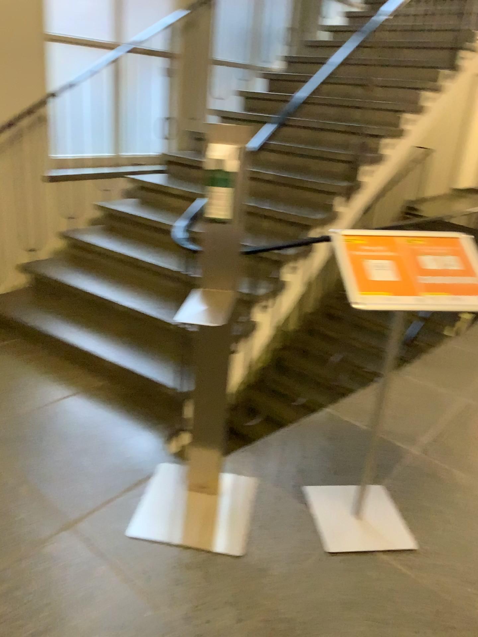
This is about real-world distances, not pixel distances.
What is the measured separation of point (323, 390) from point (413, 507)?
79 cm

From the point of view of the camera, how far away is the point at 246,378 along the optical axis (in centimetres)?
253

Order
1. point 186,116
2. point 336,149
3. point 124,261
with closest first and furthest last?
point 124,261
point 336,149
point 186,116

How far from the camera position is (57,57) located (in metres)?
3.75

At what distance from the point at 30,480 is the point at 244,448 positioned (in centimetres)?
88

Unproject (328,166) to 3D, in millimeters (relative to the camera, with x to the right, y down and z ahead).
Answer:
(635, -1015, 3697)

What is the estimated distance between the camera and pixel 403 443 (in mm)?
2461

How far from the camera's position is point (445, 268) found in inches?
63.6

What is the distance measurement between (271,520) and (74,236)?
2.45 meters

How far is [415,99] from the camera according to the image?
4020mm

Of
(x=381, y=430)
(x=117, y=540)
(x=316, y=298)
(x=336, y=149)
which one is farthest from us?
(x=336, y=149)

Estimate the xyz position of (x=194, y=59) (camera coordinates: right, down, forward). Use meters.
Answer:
(-0.38, -2.19, 4.58)

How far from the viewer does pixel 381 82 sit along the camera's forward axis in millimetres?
4035

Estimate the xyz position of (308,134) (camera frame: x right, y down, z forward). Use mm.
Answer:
(540, -1353, 4027)

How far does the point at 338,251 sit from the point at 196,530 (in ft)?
3.61

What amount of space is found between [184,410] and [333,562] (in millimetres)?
781

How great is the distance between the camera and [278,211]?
11.0 ft

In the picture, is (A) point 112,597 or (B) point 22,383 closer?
(A) point 112,597

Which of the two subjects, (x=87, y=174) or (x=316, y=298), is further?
(x=87, y=174)

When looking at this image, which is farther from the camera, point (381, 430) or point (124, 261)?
point (124, 261)

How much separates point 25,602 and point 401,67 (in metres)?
3.95

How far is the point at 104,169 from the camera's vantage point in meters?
3.91

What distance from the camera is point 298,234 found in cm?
328
